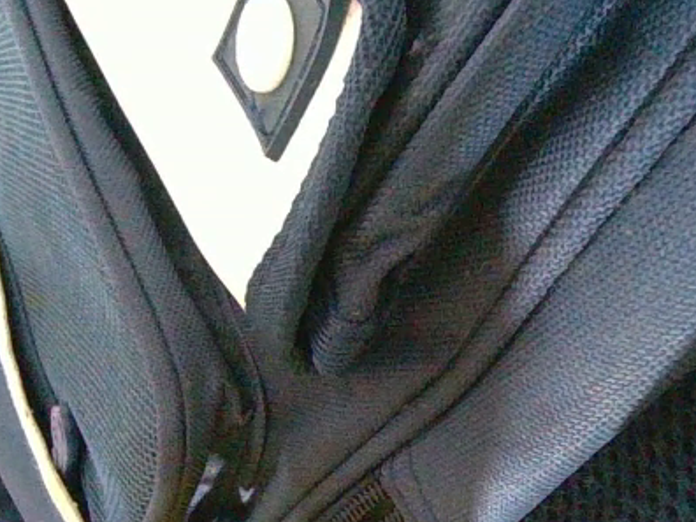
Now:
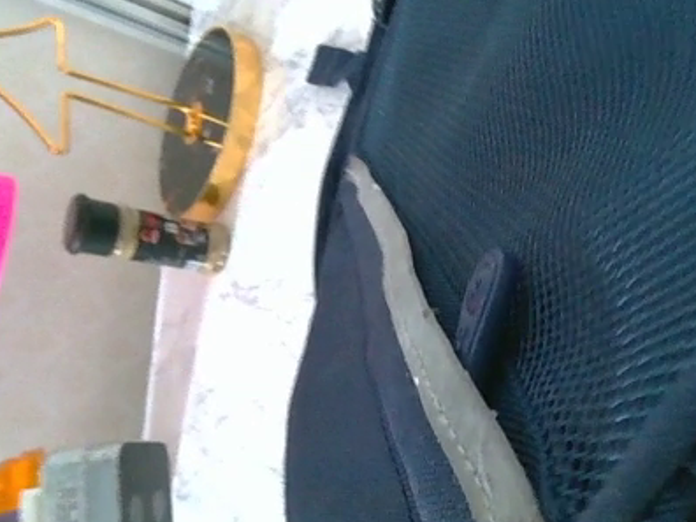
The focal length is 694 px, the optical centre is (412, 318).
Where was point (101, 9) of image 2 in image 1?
out of view
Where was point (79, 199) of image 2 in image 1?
out of view
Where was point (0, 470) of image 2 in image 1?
out of view
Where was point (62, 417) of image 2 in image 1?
out of view
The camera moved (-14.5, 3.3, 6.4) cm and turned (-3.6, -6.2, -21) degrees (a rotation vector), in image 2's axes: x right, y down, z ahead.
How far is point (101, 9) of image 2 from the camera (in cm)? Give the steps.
Same point in image 1: out of view, so can't triangulate
Depth by eye: about 67.4 cm
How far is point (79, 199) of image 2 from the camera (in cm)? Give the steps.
Same point in image 1: out of view, so can't triangulate
Depth by eye: about 45.4 cm
